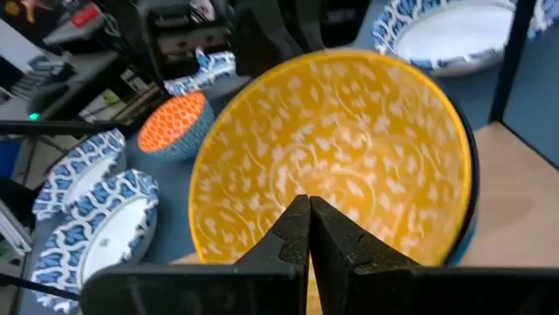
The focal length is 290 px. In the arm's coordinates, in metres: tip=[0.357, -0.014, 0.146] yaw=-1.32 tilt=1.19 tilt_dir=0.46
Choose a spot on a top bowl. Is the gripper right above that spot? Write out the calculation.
Top bowl: at (317, 112)
Spot straight below the gripper: (376, 292)
Error right in the picture ≈ 0.006 m (measured in the arm's xy plane; from this camera angle, the point appears left of the landing spot)
Error up in the picture ≈ 0.064 m
Picture right, in the arm's axes = (cos(yaw), sin(yaw)) = (cos(-1.32), sin(-1.32)) = (0.248, -0.969)
Picture up, in the arm's axes = (-sin(yaw), cos(yaw)) = (0.969, 0.248)
Move = error right × picture right + error up × picture up = 0.006 × (0.248, -0.969) + 0.064 × (0.969, 0.248) = (0.064, 0.010) m
Target = tip + move = (0.357, -0.014) + (0.064, 0.010) = (0.421, -0.004) m
Length of the move = √(0.064² + 0.010²) = 0.065 m
Lined up (within 0.02 m)? 0.065 ≥ 0.02, so no
